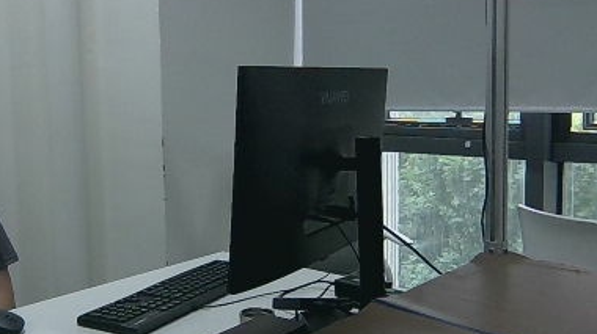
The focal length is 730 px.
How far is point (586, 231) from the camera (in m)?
1.91
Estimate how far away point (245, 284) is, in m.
1.02
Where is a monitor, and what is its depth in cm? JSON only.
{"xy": [307, 190], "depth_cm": 113.7}
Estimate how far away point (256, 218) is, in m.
1.03
